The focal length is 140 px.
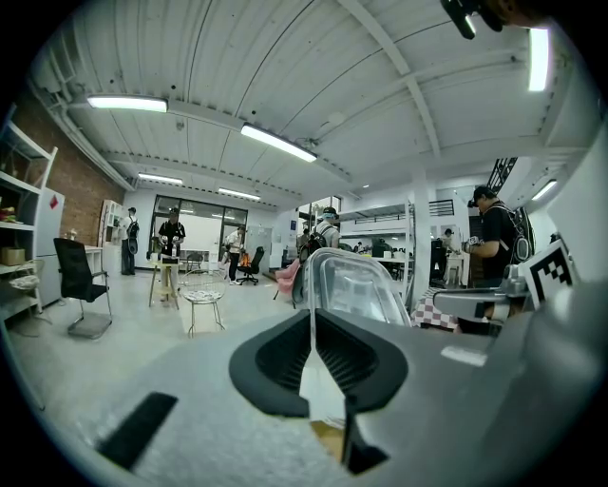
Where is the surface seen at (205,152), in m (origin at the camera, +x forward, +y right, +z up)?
(2.195, -1.998, 1.689)

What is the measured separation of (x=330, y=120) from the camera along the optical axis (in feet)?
4.502

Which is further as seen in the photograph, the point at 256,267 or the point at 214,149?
the point at 256,267

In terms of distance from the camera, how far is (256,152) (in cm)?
236.3

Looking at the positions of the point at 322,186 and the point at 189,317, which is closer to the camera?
the point at 189,317

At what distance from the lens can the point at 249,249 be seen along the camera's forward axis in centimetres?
448.5

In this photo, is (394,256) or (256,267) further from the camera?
(256,267)

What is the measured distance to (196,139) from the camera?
1793mm

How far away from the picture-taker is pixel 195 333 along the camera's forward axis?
3.971 ft

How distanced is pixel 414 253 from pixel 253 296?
10.107 feet

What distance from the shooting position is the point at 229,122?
1454mm

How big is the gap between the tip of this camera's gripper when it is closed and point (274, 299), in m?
2.897

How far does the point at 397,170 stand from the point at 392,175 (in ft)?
0.428

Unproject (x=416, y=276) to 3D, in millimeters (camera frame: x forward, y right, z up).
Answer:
(1933, 1726, -593)

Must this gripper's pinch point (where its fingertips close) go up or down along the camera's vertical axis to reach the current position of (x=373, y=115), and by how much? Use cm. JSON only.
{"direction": "up", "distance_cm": 161.7}

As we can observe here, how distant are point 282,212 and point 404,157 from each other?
13.551 feet

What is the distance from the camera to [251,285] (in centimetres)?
342.5

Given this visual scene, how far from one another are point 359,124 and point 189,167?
3482 millimetres

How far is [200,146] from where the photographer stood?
200.6 centimetres

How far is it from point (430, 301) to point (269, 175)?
3.734 metres

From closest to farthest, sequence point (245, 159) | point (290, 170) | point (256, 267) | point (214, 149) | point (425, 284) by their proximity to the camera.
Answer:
1. point (425, 284)
2. point (214, 149)
3. point (245, 159)
4. point (290, 170)
5. point (256, 267)

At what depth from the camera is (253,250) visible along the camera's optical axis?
4.556 meters

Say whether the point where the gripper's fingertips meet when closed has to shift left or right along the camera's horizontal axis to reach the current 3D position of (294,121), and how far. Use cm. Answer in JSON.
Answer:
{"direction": "left", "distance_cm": 19.3}

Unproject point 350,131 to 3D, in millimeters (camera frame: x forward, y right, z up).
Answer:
(1803, 624, 1604)

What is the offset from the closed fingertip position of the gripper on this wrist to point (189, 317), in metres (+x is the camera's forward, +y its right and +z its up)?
(1.391, -1.645, -1.025)

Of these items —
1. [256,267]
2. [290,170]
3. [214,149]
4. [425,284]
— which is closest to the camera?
[425,284]

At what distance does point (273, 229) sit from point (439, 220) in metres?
7.999
